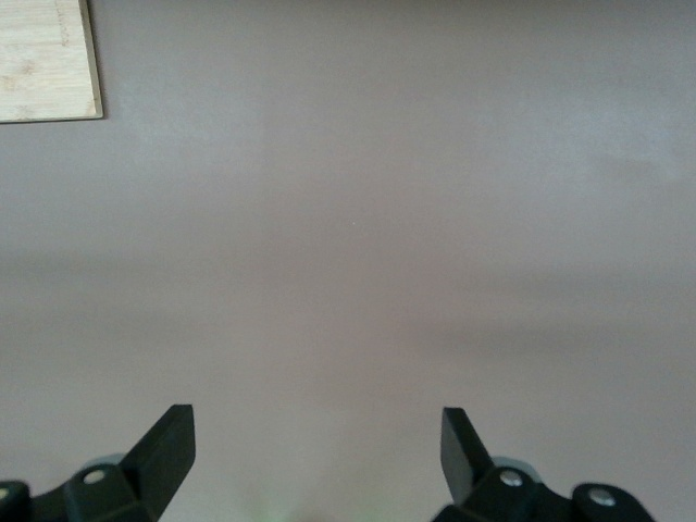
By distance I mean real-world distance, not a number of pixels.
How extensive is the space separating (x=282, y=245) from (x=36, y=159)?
1.192 ft

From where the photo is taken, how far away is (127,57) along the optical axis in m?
0.55

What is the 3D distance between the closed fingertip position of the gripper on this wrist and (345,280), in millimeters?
443

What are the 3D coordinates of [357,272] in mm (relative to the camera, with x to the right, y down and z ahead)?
(9, 14, 602)

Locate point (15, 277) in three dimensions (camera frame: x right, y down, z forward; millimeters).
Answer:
(-497, 23, 618)

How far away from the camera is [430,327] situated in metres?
0.62

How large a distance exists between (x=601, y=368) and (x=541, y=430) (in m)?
0.13

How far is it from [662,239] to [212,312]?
0.65m

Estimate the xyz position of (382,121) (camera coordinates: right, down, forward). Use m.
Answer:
(0.042, -0.188, 0.560)

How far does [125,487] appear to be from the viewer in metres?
0.11

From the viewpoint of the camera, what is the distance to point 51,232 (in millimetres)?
603

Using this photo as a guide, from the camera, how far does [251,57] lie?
0.55m

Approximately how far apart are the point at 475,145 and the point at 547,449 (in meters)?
0.48

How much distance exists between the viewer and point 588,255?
58.7 cm

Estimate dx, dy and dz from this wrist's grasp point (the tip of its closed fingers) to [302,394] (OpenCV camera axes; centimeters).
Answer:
(-6.2, 14.2, 48.0)

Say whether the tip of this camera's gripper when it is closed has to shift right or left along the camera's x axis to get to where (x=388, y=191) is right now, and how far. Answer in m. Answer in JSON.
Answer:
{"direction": "right", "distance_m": 0.063}

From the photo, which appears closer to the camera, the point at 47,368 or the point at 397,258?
the point at 397,258

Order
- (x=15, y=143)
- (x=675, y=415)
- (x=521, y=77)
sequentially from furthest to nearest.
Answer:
(x=675, y=415) > (x=15, y=143) > (x=521, y=77)

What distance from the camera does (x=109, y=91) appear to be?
562 millimetres

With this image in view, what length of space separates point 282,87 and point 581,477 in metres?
0.74

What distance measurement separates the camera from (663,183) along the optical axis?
1.851 feet

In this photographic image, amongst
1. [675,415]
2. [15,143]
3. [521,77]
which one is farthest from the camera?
[675,415]

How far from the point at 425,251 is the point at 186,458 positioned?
486mm

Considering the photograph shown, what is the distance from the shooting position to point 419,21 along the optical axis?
534 mm

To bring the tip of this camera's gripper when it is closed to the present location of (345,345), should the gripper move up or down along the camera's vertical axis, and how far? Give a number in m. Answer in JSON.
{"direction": "down", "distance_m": 0.063}

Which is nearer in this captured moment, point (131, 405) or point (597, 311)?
point (597, 311)

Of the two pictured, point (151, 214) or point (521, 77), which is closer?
point (521, 77)
